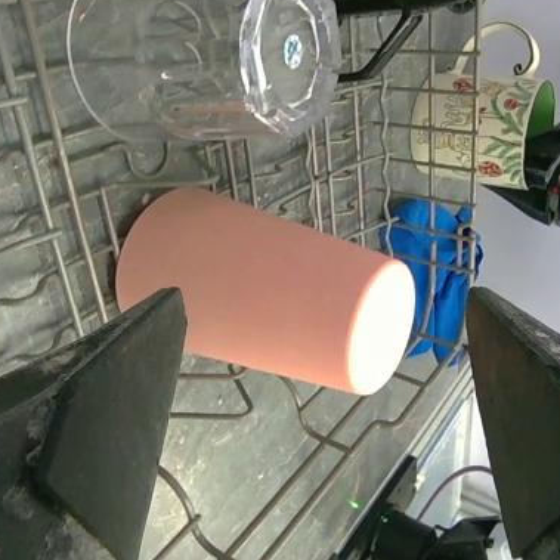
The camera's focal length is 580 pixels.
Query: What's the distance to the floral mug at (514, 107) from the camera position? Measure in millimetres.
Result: 504 mm
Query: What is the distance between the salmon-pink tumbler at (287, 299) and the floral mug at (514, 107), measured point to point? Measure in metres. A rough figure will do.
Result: 0.34 m
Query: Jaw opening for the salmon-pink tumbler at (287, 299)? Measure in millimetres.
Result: 69 mm
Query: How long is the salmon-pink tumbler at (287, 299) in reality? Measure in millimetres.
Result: 143 mm
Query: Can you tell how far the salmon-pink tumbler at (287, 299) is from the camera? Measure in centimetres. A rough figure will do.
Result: 24 cm
